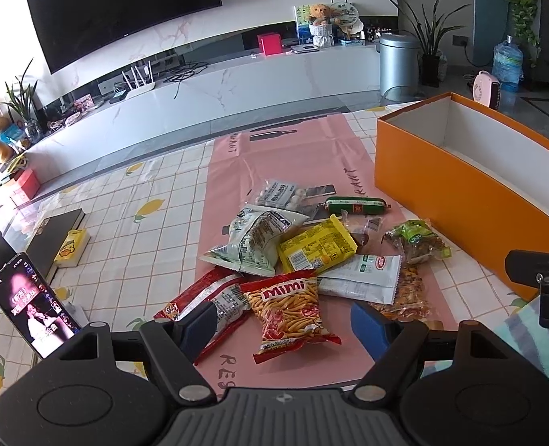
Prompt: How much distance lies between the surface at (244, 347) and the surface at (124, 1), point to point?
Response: About 6.3 ft

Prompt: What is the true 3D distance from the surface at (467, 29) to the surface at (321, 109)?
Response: About 5.2 ft

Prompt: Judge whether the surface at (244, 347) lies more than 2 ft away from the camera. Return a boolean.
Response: False

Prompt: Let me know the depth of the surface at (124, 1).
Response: About 4.0 ft

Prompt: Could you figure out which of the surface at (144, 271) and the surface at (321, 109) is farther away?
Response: The surface at (321, 109)

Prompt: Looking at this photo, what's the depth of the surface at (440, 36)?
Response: About 4.9 ft

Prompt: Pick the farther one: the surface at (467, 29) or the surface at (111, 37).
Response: The surface at (467, 29)

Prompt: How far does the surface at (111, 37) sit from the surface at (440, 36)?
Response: About 7.0 ft

